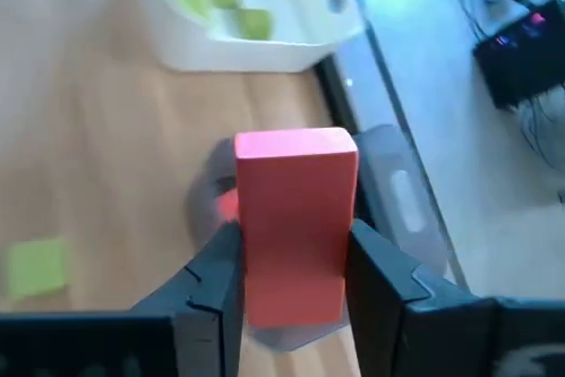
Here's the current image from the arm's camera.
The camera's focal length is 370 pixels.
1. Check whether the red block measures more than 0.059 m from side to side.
No.
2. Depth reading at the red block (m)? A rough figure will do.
Around 0.09 m.
